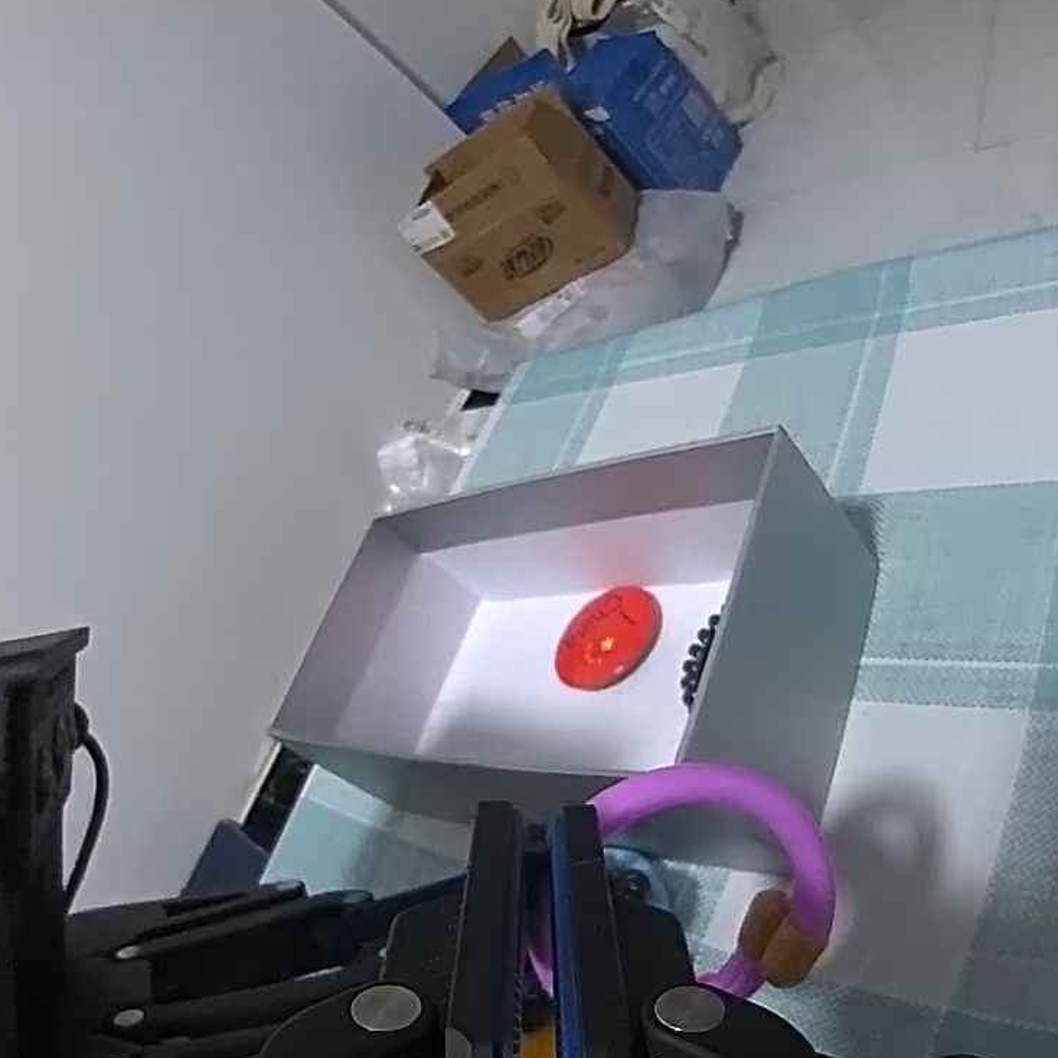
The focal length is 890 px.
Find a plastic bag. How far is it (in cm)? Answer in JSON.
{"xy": [669, 273], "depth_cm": 113.4}
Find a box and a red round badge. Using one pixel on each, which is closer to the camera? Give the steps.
Box: pixel (525, 208), depth ≈ 111.5 cm
Red round badge: pixel (613, 630), depth ≈ 29.9 cm
Depths: 29.9 < 111.5
Answer: red round badge
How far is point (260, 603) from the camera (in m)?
1.158
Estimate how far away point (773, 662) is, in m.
0.202
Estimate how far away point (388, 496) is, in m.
1.272
